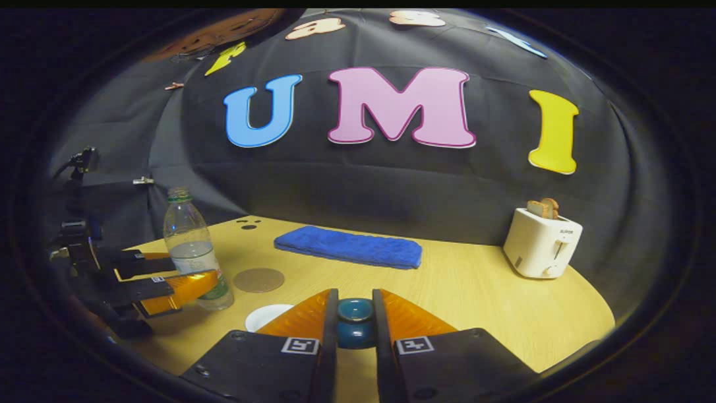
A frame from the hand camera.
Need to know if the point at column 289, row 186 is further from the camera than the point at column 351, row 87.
Yep.
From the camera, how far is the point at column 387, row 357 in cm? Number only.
5.4
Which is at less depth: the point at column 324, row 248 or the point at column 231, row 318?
point at column 231, row 318
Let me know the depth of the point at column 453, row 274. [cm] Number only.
34.2
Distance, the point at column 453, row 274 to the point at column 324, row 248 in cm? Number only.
29.1
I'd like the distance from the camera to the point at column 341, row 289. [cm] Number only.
29.9
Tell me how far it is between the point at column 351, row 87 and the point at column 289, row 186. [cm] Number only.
40.2
